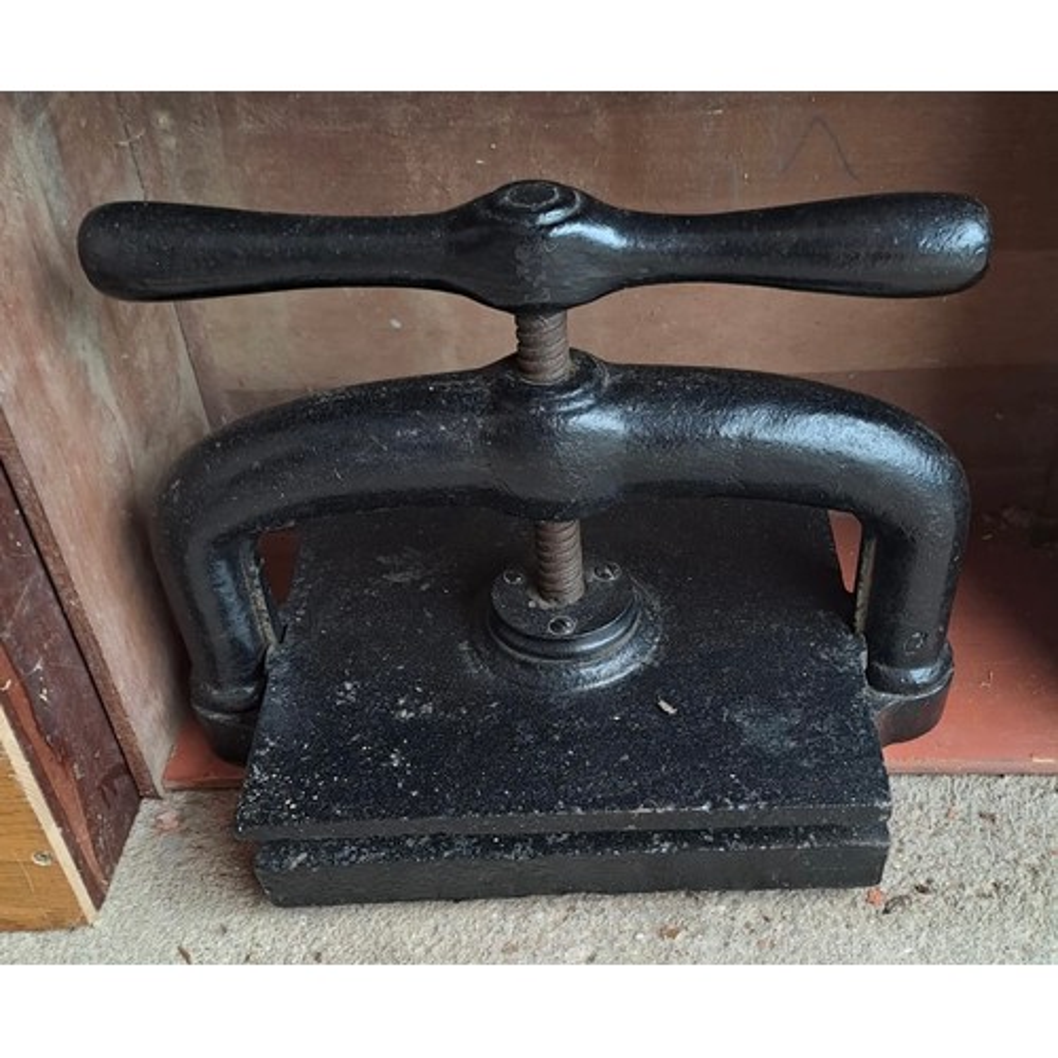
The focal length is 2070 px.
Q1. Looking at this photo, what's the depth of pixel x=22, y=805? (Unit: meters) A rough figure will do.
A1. Around 0.89m.

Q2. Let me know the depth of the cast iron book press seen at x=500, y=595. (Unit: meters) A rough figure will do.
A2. Around 0.97m.

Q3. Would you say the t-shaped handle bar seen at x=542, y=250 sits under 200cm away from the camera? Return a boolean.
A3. True

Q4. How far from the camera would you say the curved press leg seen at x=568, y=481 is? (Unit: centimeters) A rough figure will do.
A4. Around 85cm.

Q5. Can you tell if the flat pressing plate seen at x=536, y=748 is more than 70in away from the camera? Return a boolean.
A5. False

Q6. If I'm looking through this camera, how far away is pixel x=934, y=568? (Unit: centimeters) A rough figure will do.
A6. Around 90cm.

